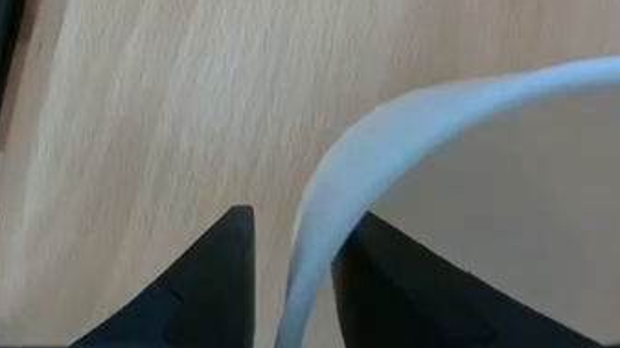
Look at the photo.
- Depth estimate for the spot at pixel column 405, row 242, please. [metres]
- ~0.091 metres
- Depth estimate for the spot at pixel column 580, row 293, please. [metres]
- ~0.165 metres
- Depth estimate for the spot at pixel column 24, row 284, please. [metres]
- ~0.158 metres
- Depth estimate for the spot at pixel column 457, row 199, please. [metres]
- ~0.160 metres
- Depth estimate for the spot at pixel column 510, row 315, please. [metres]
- ~0.069 metres
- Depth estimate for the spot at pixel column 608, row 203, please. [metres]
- ~0.162 metres
